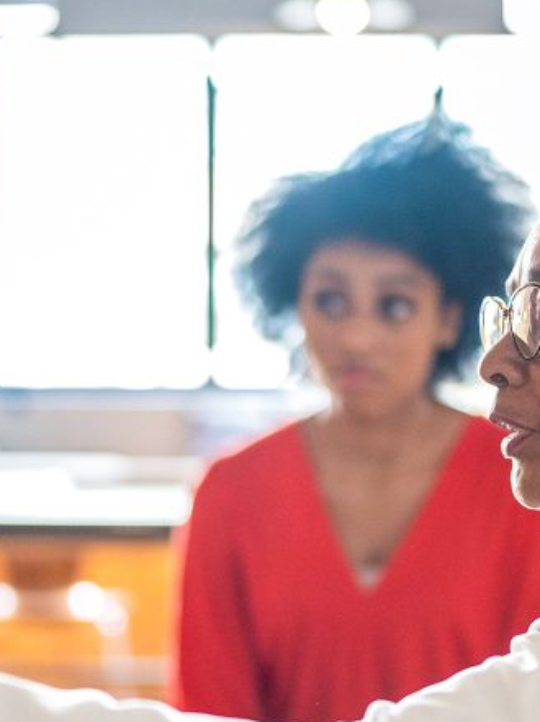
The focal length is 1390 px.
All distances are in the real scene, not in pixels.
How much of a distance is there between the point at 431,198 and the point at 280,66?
5124 mm

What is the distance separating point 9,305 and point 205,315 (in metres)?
1.02

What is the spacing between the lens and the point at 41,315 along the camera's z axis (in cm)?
727

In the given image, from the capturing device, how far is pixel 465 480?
6.57ft

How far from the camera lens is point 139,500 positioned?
4.09 metres

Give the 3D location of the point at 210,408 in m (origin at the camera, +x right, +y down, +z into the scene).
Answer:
(-0.30, 0.24, 7.07)

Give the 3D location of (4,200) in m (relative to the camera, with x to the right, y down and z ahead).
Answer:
(-1.37, -0.83, 7.21)

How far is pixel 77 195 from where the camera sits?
7164mm

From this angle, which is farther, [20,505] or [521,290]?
[20,505]

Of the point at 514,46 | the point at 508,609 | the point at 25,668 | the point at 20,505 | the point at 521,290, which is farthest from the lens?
the point at 514,46

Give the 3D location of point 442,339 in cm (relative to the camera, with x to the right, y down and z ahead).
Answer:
(27, -3, 221)

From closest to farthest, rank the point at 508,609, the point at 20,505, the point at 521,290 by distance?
1. the point at 521,290
2. the point at 508,609
3. the point at 20,505

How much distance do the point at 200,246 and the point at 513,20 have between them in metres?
1.91

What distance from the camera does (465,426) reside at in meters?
2.11

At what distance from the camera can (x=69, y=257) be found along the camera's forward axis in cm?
721

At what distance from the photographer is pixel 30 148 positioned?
7179mm

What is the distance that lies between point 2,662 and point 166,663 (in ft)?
2.20

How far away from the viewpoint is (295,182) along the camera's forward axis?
2.23 meters

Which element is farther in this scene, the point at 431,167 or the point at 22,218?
the point at 22,218

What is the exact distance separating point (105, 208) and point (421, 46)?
1.79 meters

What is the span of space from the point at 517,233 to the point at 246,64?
5087 millimetres

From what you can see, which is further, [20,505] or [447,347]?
[20,505]

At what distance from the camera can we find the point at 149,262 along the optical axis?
7.24 metres
